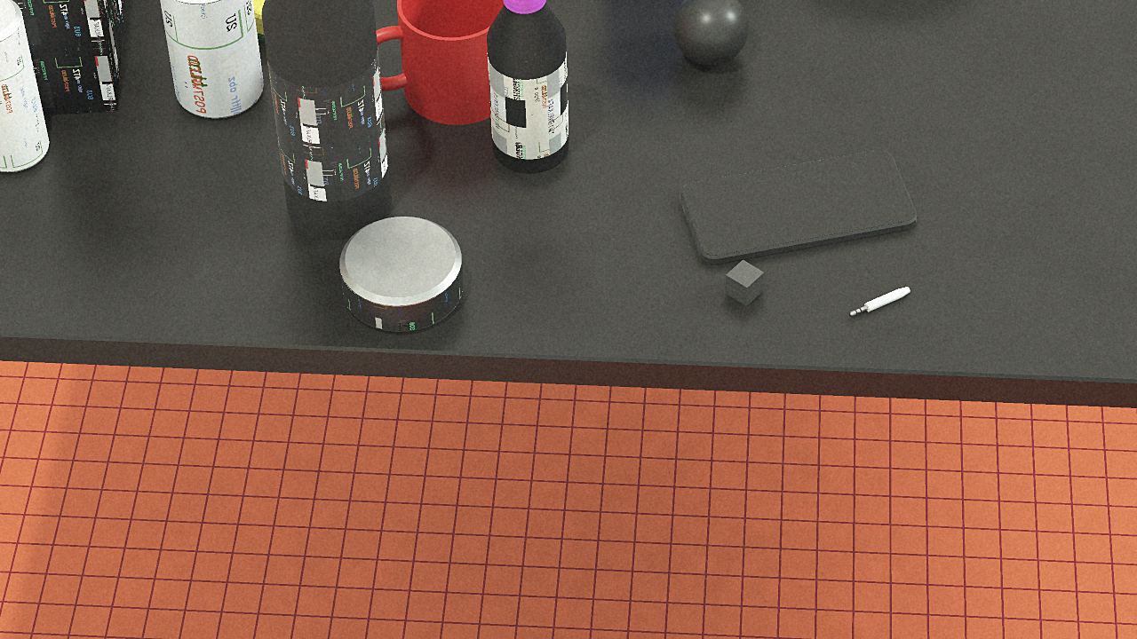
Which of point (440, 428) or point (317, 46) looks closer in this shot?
point (317, 46)

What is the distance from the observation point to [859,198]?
2.094 meters

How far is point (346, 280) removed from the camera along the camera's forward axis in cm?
201.8

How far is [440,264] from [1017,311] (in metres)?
0.402

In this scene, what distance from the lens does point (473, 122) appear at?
2.165 metres

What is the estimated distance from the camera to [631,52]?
7.260ft

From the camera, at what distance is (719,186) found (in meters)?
2.105

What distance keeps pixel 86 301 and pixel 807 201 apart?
517mm

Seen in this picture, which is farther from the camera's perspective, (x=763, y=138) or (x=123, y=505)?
(x=123, y=505)

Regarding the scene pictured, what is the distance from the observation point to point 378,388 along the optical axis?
286.4cm

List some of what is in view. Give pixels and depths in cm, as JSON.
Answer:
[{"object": "can", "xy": [401, 273], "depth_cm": 201.7}, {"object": "ball", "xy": [711, 30], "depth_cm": 216.0}]

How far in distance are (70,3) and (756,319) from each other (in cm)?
54.3

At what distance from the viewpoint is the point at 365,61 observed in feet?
6.499

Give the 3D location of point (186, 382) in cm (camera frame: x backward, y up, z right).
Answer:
(-287.4, -6.2, -37.5)

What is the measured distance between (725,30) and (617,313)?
10.16 inches

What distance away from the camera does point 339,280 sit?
2062 mm

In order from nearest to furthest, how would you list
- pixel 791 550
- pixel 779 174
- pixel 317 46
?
pixel 317 46 → pixel 779 174 → pixel 791 550

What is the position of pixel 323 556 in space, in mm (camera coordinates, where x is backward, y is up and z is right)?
(-2728, -221, -229)
